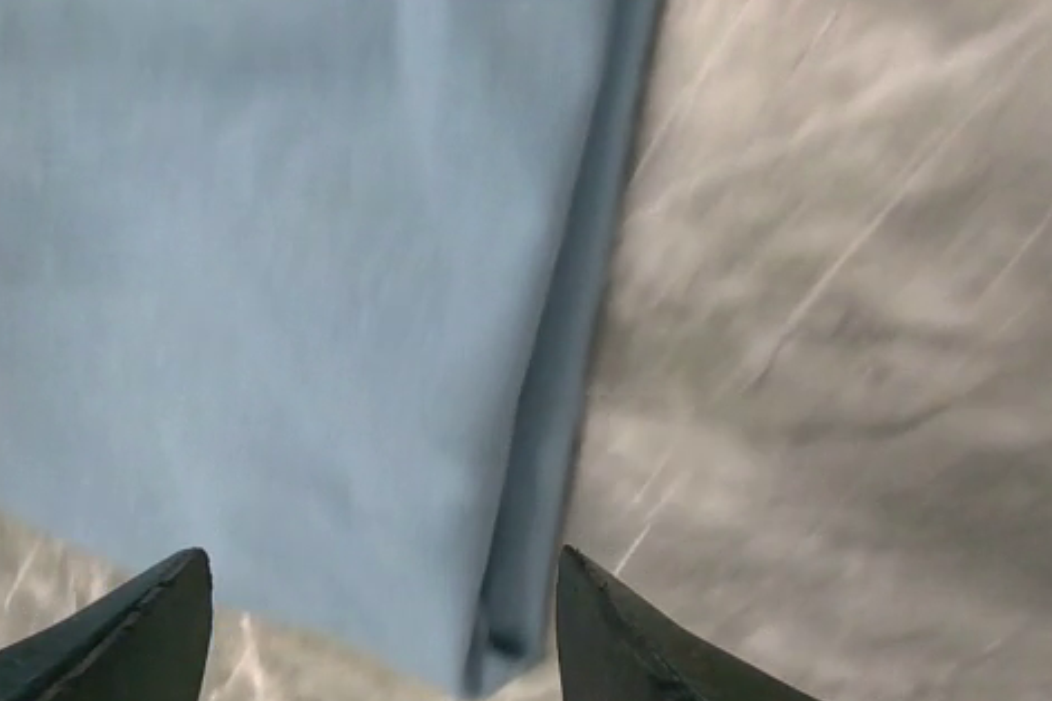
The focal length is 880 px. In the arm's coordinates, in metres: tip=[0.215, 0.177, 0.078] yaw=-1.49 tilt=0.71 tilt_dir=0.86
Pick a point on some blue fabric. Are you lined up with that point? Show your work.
Blue fabric: pixel (182, 237)
Spot straight below the gripper: (540, 448)
Offset right in the image ≈ -0.104 m
Offset up in the image ≈ 0.040 m
Image right, in the arm's axes = (cos(yaw), sin(yaw)) = (cos(-1.49), sin(-1.49)) = (0.081, -0.997)
Image up, in the arm's axes = (-sin(yaw), cos(yaw)) = (0.997, 0.081)
Move = offset right × image right + offset up × image up = -0.104 × (0.081, -0.997) + 0.040 × (0.997, 0.081) = (0.031, 0.107) m
Target = tip + move = (0.215, 0.177) + (0.031, 0.107) = (0.246, 0.284) m
Length of the move = √(0.031² + 0.107²) = 0.111 m
Lined up (within 0.02 m)? 0.111 ≥ 0.02, so no
